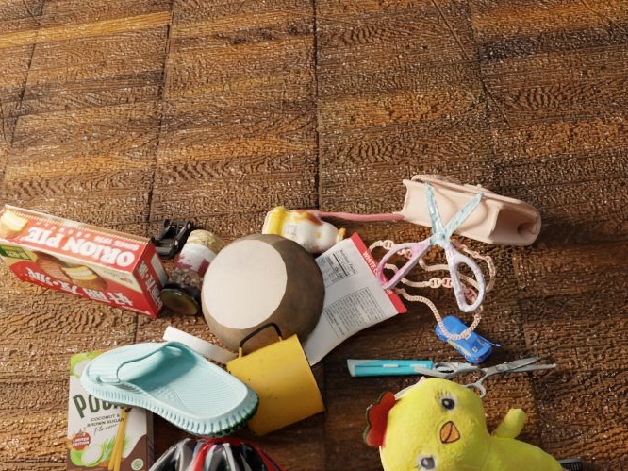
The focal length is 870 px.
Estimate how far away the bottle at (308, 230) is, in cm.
116.5
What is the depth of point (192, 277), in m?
1.14
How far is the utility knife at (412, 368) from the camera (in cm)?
106.0
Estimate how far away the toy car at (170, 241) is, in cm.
121.0
